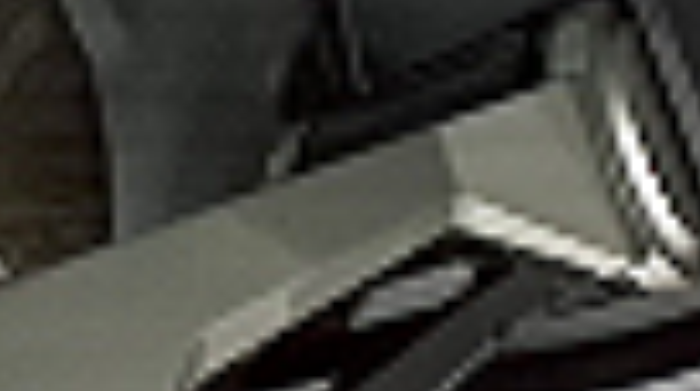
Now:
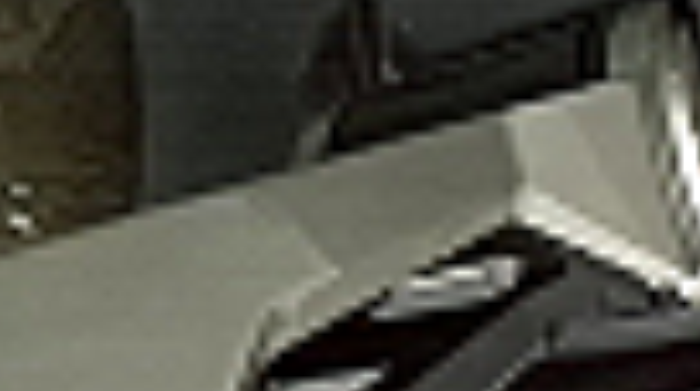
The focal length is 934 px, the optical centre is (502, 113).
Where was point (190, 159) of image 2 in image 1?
[161, 190]
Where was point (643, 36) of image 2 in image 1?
[585, 35]
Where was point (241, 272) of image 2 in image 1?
[167, 300]
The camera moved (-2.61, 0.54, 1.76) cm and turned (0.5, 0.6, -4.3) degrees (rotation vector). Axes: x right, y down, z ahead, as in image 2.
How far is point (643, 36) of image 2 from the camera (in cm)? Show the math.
In image 1: (585, 35)
Lens distortion: small
Corrected for the turn = (585, 35) rotated by (-0.5, -0.6, 4.3) degrees = (580, 49)
Shift in x = 580 − 643 = -63 px
Pixels from centre = 580 − 502 = 78 px
Depth = (focal length × move right − pixels from centre × move ahead) / shift = (934 × (-2.61) − 78 × 1.76) / (-63) = (-2437.74 − 137.28) / (-63) = -2575.02 / (-63) = 40.9 cm
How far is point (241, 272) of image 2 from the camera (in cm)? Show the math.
In image 1: (167, 300)
Lens distortion: small
Corrected for the turn = (167, 300) rotated by (-0.5, -0.6, 4.3) degrees = (142, 283)
Shift in x = 142 − 241 = -99 px
Pixels from centre = 142 − 502 = -360 px
Depth = (focal length × move right − pixels from centre × move ahead) / shift = (934 × (-2.61) − (-360) × 1.76) / (-99) = (-2437.74 − (-633.6)) / (-99) = -1804.14 / (-99) = 18.2 cm
